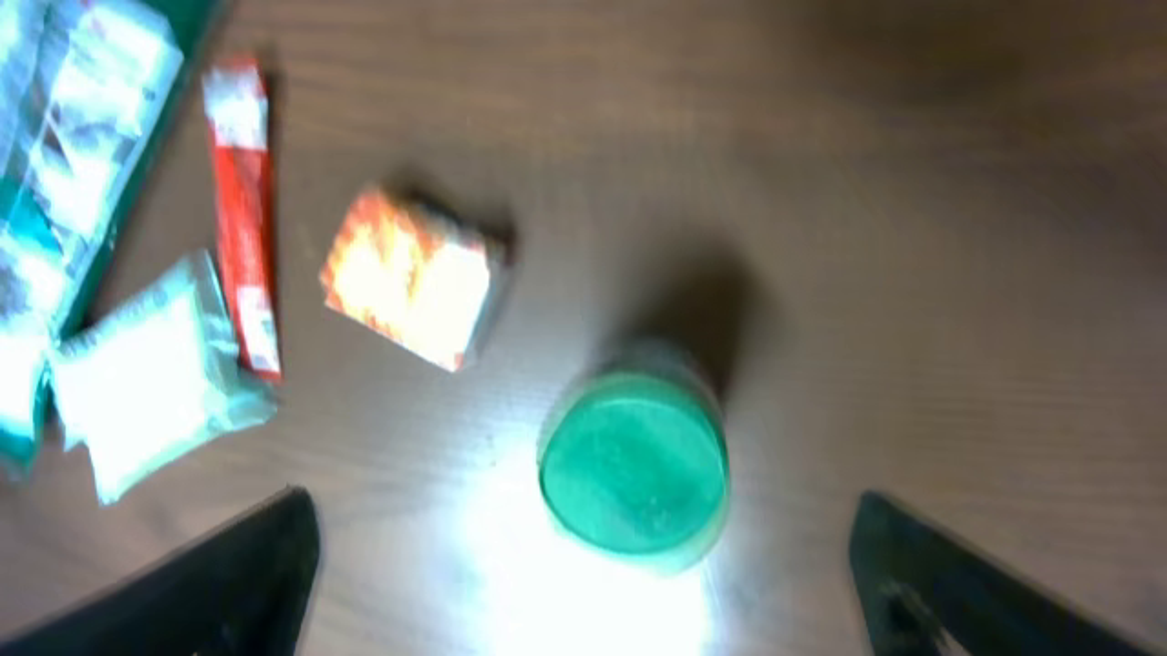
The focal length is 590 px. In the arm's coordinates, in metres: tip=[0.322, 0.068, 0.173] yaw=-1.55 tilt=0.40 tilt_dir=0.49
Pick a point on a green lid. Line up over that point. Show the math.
Green lid: at (633, 483)
Where the gripper would land: (634, 416)
Gap right in the picture: about 0.001 m
Gap up in the picture: about -0.021 m
Picture right, in the arm's axes = (cos(yaw), sin(yaw)) = (cos(-1.55), sin(-1.55)) = (0.021, -1.000)
Picture up, in the arm's axes = (-sin(yaw), cos(yaw)) = (1.000, 0.021)
Move = gap right * picture right + gap up * picture up = 0.001 * (0.021, -1.000) + (-0.021) * (1.000, 0.021) = (-0.021, -0.001) m
Goal = tip + move = (0.322, 0.068) + (-0.021, -0.001) = (0.301, 0.067) m
Distance to move = sqrt((-0.021)^2 + (-0.001)^2) = 0.021 m
Lined up before moving (within 0.02 m)? 0.021 >= 0.02, so no
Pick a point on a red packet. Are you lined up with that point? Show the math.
Red packet: at (232, 92)
Where the gripper would land: (634, 416)
Gap right in the picture: about -0.211 m
Gap up in the picture: about 0.135 m
Picture right, in the arm's axes = (cos(yaw), sin(yaw)) = (cos(-1.55), sin(-1.55)) = (0.021, -1.000)
Picture up, in the arm's axes = (-sin(yaw), cos(yaw)) = (1.000, 0.021)
Move = gap right * picture right + gap up * picture up = -0.211 * (0.021, -1.000) + 0.135 * (1.000, 0.021) = (0.131, 0.214) m
Goal = tip + move = (0.322, 0.068) + (0.131, 0.214) = (0.453, 0.282) m
Distance to move = sqrt(0.131^2 + 0.214^2) = 0.251 m
Lined up (within 0.02 m)? 0.251 >= 0.02, so no
